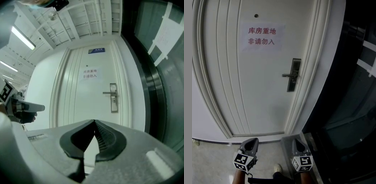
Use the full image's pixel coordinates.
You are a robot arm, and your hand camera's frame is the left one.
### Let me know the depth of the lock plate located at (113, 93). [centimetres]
about 55.9 centimetres

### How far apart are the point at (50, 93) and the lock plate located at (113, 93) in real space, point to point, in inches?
about 36.1 inches

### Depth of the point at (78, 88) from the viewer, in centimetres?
about 69.1 centimetres

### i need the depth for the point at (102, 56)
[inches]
about 28.9 inches

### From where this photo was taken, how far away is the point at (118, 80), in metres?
about 0.564 metres

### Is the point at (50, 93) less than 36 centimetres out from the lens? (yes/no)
no

